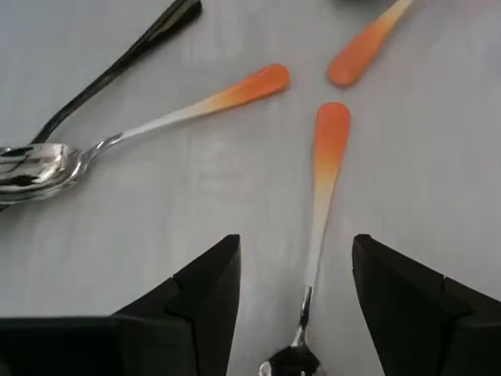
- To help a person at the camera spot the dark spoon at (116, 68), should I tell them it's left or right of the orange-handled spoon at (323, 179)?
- left
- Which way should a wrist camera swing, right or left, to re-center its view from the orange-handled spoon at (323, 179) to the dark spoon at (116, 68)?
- left
